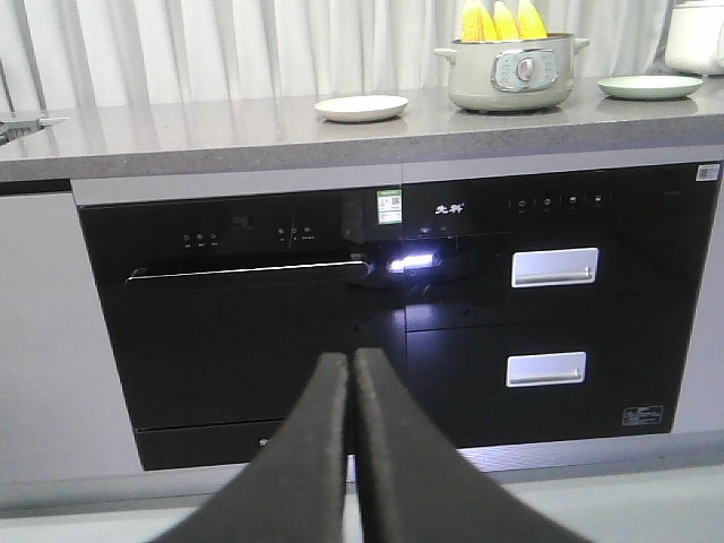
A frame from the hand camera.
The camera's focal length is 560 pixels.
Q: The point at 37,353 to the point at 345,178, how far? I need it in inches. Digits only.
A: 27.4
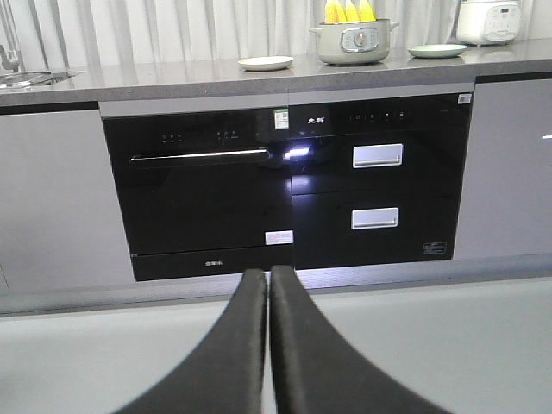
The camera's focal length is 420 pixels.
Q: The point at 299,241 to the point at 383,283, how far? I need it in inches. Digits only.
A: 15.0
